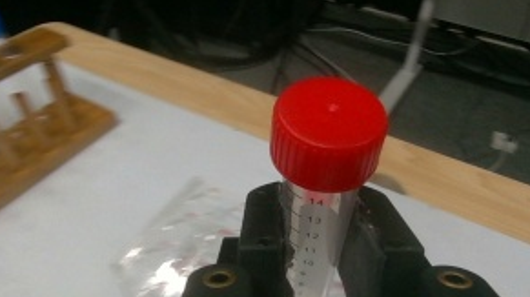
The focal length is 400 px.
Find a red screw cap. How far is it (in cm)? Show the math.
Pixel: (330, 117)
Opposite edges: (271, 127), (383, 141)
Apparent span = √((383 - 271)² + (141 - 127)²) = 113 px
Real span ≈ 1.8 cm
Distance from the camera = focal length × real span / apparent span = 400 × 1.8 / 113 = 6.4 cm
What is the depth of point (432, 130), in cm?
140.9
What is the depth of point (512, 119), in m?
1.463
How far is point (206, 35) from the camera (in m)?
1.594
